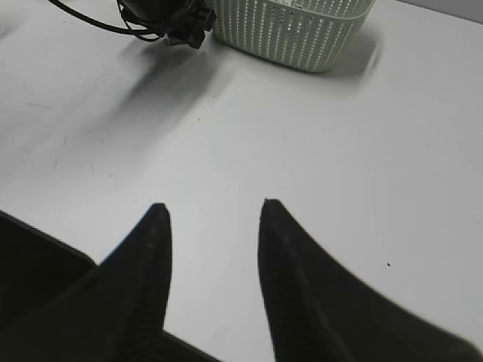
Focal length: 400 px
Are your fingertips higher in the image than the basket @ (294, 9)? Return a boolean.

false

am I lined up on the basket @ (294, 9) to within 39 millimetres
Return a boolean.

false

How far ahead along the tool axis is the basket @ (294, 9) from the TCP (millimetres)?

362 millimetres

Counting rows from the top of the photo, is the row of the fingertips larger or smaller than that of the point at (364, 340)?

smaller

